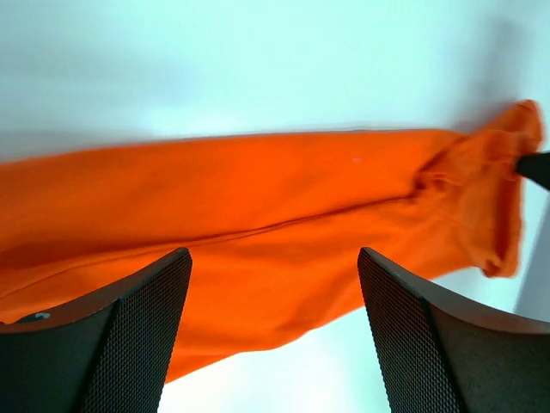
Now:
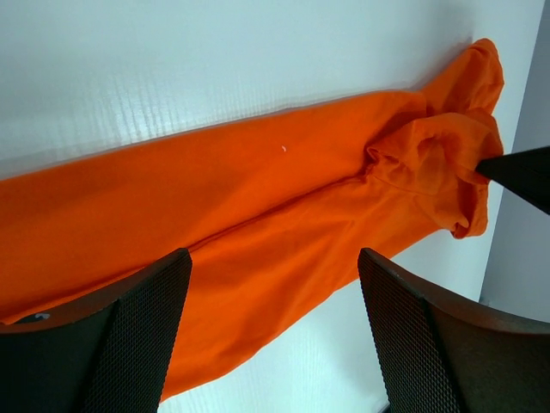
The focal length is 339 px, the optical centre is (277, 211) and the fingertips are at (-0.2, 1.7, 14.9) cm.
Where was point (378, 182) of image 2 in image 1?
[425, 206]
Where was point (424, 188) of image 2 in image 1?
[464, 220]
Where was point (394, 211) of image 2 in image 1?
[434, 236]
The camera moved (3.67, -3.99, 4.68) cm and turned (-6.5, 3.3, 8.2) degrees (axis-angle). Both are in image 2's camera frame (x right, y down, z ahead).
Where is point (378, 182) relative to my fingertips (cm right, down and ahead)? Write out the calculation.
Match in image 1: (425, 206)
Lens distortion: small
With the camera's turn undone = (425, 206) rotated by (6.5, -3.3, -8.2) degrees = (399, 148)
Shift in y = 148 - 182 = -34 px
Pixels from centre = 148 - 211 = -63 px
Depth = (focal length * move down - pixels from centre * move ahead) / shift = (339 * (-3.99) - (-63) * 4.68) / (-34) = (-1352.61 - (-294.84)) / (-34) = -1057.77 / (-34) = 31.1 cm
Right of the camera = (x - centre x) * depth / focal length = (378 - 277) * 31.1 / 339 = 9.3 cm
Down from the camera = (y - centre y) * depth / focal length = (182 - 211) * 31.1 / 339 = -2.7 cm
Offset = (right, down, depth) - fingertips = (9.3, -2.7, 31.1) - (-0.2, 1.7, 14.9) = (9.5, -4.4, 16.2) cm
Is that point where the fingertips would close? no
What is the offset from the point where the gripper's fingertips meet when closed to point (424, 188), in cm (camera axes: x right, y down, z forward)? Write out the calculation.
Match in image 1: (464, 220)
Lens distortion: small
With the camera's turn undone = (464, 220) rotated by (6.5, -3.3, -8.2) degrees = (437, 157)
Shift in y = 157 - 188 = -31 px
Pixels from centre = 157 - 211 = -54 px
Depth = (focal length * move down - pixels from centre * move ahead) / shift = (339 * (-3.99) - (-54) * 4.68) / (-31) = (-1352.61 - (-252.72)) / (-31) = -1099.89 / (-31) = 35.5 cm
Right of the camera ~ 15.6 cm
Down from the camera ~ -2.5 cm
Offset = (right, down, depth) - fingertips = (15.6, -2.5, 35.5) - (-0.2, 1.7, 14.9) = (15.8, -4.2, 20.6) cm
Is that point where the fingertips would close? no
